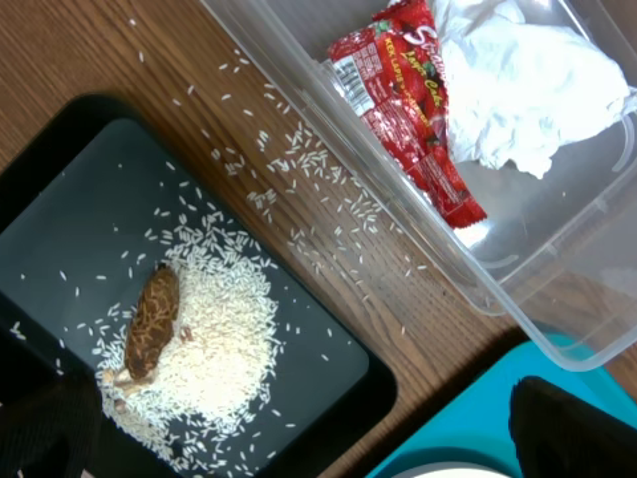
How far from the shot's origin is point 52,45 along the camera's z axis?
0.263 meters

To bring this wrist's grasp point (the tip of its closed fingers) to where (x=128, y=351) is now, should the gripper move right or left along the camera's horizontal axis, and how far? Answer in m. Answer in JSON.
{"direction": "left", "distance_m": 0.121}

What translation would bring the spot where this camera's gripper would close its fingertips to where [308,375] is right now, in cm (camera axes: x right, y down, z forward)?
(-0.4, 6.5, 21.9)

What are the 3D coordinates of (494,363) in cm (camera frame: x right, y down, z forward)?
(13.4, 9.5, 33.1)

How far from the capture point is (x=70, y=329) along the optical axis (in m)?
0.291

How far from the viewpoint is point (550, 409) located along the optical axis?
82 millimetres

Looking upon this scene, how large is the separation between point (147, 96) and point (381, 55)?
14.9cm

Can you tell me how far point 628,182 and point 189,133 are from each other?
1.021 feet

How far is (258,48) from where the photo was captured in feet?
0.899

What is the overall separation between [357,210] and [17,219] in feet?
0.740

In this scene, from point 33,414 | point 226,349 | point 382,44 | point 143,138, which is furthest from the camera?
point 226,349

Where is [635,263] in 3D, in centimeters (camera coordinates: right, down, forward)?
(18.6, 1.4, 25.6)

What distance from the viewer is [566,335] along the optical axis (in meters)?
0.244

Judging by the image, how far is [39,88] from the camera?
10.49 inches

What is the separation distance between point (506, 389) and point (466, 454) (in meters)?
0.061

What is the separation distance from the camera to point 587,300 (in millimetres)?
258

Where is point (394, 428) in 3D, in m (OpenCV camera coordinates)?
(0.059, 0.146, 0.331)

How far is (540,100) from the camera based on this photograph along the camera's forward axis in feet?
0.788

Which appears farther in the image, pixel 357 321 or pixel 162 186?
pixel 357 321

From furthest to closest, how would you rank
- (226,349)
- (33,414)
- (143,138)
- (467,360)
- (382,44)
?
(467,360) → (226,349) → (143,138) → (382,44) → (33,414)

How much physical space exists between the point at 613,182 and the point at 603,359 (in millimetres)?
156

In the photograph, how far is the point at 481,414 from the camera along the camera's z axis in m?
0.334

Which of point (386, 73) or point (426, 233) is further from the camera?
point (426, 233)

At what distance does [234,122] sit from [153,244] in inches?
3.85

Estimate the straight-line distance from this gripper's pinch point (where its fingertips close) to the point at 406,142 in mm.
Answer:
191

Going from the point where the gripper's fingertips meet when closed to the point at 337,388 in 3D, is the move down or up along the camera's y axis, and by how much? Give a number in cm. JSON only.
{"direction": "down", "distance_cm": 7.6}

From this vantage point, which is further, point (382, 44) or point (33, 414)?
point (382, 44)
